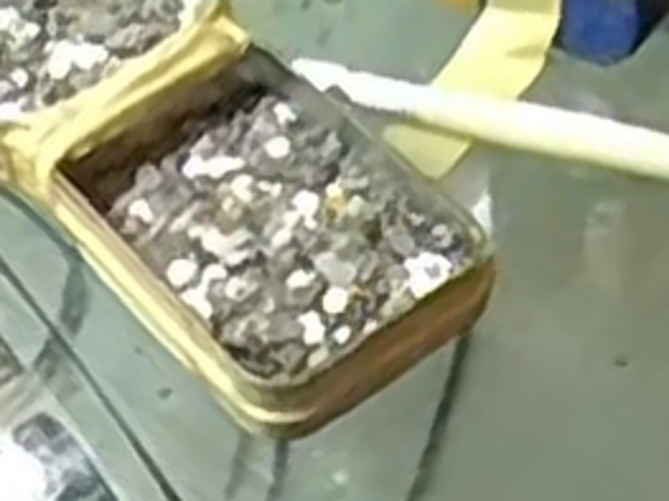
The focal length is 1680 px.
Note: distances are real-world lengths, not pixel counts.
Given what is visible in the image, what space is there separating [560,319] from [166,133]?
0.159m

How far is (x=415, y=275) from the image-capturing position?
1.138 feet

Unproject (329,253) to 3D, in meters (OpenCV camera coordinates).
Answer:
(-0.001, 0.001, 0.352)

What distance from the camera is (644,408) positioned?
0.495 m

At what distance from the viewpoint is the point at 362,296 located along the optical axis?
344 millimetres

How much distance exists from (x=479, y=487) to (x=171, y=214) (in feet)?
0.572

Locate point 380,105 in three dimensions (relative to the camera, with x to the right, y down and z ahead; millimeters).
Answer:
(10, -33, 384)

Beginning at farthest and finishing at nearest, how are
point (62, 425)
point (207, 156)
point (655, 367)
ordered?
point (655, 367), point (207, 156), point (62, 425)

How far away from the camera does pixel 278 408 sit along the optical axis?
0.323 metres

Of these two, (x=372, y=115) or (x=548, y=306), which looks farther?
(x=548, y=306)

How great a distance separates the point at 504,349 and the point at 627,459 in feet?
0.159

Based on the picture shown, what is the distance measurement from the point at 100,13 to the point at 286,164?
73 millimetres

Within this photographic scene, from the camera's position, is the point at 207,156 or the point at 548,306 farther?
the point at 548,306

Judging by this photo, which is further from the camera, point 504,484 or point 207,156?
point 504,484

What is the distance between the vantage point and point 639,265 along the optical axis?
48.8 centimetres

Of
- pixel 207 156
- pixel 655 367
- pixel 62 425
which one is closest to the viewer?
pixel 62 425

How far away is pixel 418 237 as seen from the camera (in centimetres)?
35.5

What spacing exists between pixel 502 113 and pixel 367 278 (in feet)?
0.183

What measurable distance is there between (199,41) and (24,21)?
0.056 metres

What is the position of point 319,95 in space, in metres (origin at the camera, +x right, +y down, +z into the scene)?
(-0.003, -0.035, 0.386)

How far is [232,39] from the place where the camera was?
38.2 cm

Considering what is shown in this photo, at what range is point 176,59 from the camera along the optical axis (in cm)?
38.0

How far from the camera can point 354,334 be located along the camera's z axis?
0.338 m
